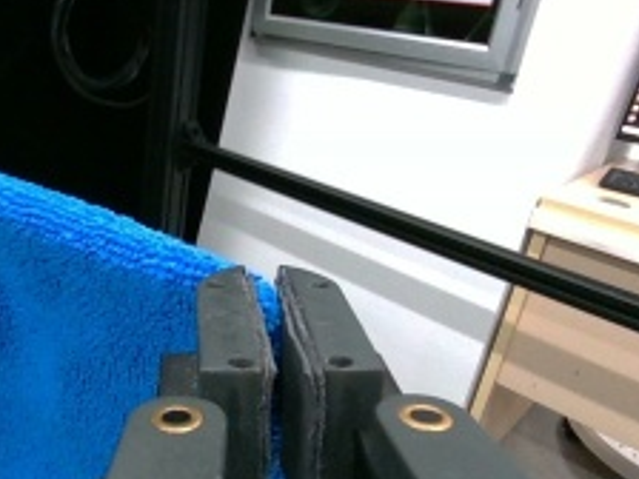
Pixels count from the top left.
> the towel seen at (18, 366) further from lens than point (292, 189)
No
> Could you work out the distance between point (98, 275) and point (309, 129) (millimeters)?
1386 millimeters
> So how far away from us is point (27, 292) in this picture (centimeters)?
15.5 centimeters
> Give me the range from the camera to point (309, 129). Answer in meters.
1.496 meters
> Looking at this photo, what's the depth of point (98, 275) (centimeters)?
13.5 centimeters
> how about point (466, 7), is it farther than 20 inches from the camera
Yes
